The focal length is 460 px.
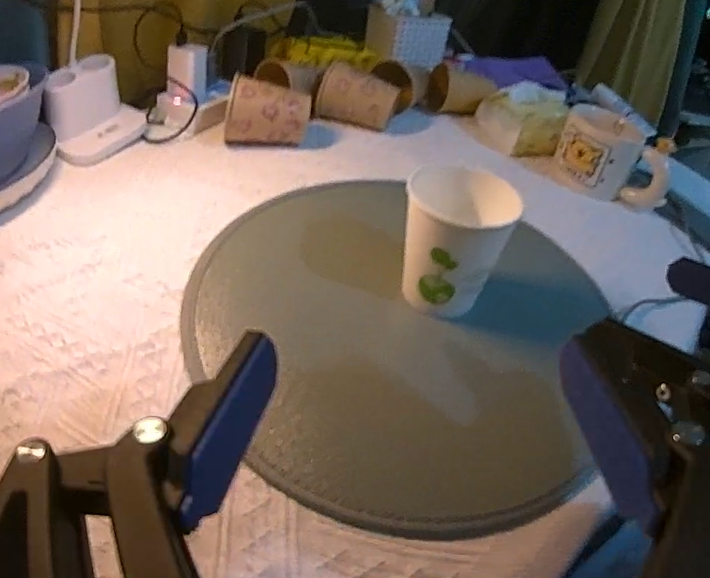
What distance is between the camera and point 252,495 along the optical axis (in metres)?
0.192

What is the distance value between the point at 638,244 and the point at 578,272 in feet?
0.368

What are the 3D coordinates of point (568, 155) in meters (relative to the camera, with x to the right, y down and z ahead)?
(0.238, -0.146, 0.451)

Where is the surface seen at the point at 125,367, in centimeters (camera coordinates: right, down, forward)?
(-12.9, 4.7, 22.9)

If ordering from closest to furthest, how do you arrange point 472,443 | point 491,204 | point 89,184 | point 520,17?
point 472,443 < point 491,204 < point 89,184 < point 520,17

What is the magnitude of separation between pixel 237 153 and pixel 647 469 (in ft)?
1.433

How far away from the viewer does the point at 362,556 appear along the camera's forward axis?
177 mm

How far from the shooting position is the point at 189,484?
7.3 cm

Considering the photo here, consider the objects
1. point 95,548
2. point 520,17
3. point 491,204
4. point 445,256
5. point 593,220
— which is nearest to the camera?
point 95,548

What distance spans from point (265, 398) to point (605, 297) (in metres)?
0.312

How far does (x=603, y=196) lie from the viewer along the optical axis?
1.463 ft

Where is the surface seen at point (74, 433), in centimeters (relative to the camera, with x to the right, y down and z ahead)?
(-14.4, 7.8, 19.1)

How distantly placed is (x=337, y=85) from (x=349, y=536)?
43.8 centimetres

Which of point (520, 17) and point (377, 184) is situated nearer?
point (377, 184)

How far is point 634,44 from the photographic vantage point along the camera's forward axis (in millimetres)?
897

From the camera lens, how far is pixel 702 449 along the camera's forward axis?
6.1 cm

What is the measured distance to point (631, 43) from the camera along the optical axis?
897 millimetres

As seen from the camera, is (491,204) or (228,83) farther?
(228,83)

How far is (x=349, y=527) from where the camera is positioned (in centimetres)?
18.6

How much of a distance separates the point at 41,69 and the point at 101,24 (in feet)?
0.287

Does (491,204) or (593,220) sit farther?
(593,220)

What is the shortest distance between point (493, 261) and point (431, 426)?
107mm

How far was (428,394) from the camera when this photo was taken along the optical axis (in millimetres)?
246
